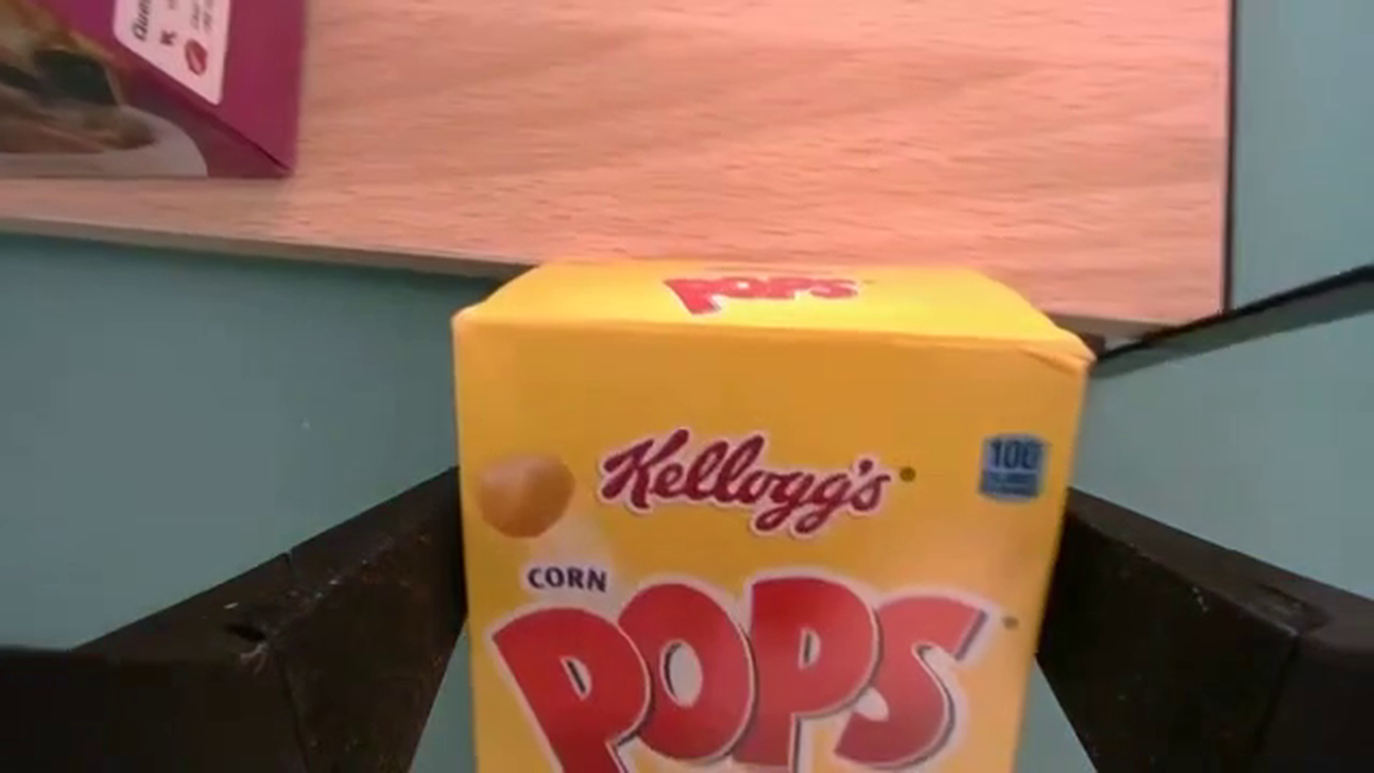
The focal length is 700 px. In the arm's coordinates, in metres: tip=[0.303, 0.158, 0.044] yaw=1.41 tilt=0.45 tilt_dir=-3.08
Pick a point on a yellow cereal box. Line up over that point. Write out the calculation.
Yellow cereal box: pixel (765, 535)
Spot straight below the gripper: (755, 508)
Error right in the image ~ 0.001 m
Error up in the image ~ -0.001 m
Image right, in the arm's axes = (cos(yaw), sin(yaw)) = (cos(1.41), sin(1.41)) = (0.160, 0.987)
Image up, in the arm's axes = (-sin(yaw), cos(yaw)) = (-0.987, 0.160)
Move = error right * image right + error up * image up = 0.001 * (0.160, 0.987) + (-0.001) * (-0.987, 0.160) = (0.001, 0.001) m
Target = tip + move = (0.303, 0.158) + (0.001, 0.001) = (0.304, 0.159) m
Length of the move = sqrt(0.001**2 + 0.001**2) = 0.001 m
Lined up already (within 0.02 m)? 0.001 < 0.02, so yes
